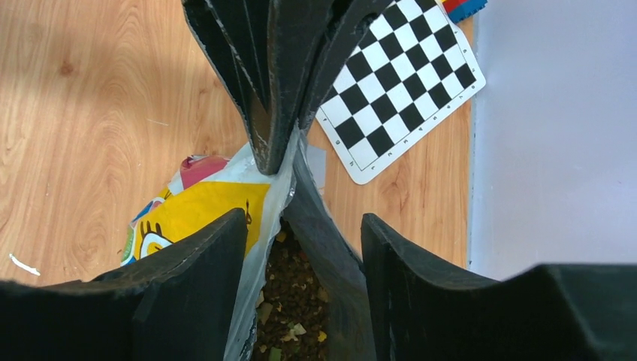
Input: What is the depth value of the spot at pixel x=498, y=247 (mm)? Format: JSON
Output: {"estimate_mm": 516}
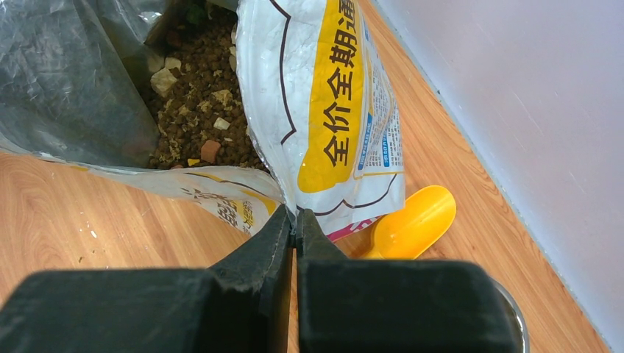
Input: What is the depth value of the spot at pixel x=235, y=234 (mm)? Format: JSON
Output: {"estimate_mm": 361}
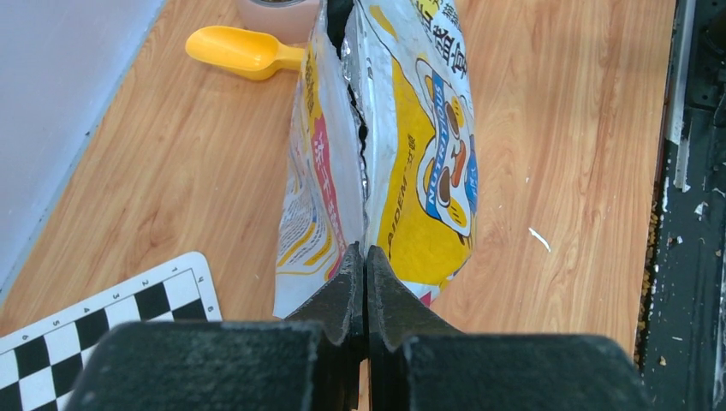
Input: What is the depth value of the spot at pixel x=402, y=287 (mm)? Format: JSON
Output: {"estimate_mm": 101}
